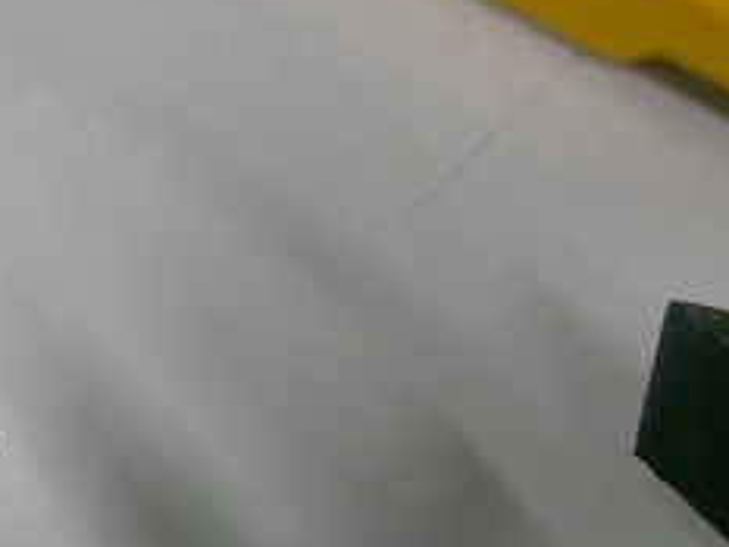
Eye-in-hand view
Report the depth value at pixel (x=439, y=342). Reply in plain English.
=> 13.4 cm.
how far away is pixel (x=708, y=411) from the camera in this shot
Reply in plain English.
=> I'd estimate 8.8 cm.
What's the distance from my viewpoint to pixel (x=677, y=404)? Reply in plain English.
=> Somewhere near 9.3 cm.
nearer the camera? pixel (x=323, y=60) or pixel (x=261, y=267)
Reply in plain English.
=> Pixel (x=261, y=267) is nearer.
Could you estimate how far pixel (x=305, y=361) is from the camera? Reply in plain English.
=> I'd say 12.9 cm.
